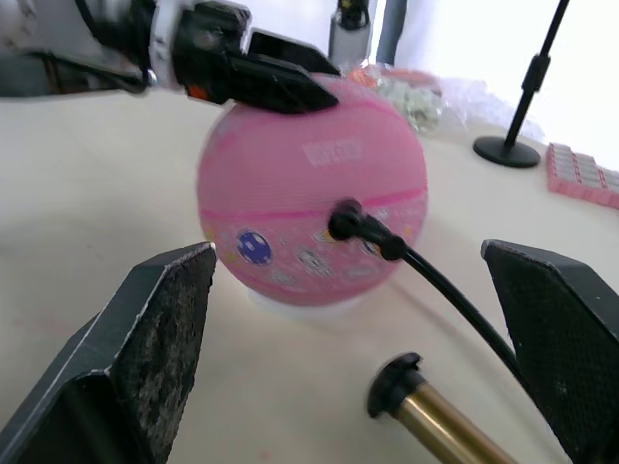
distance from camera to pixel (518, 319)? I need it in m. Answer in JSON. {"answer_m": 0.086}
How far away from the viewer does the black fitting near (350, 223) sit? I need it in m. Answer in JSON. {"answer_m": 0.218}
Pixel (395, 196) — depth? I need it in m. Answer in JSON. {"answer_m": 0.267}
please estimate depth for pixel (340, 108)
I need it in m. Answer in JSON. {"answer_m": 0.254}
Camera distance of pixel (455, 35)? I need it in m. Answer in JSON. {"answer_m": 0.890}
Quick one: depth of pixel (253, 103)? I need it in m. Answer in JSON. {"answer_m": 0.249}
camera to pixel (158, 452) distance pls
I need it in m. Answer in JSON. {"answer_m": 0.067}
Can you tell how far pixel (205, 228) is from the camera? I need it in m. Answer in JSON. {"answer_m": 0.280}
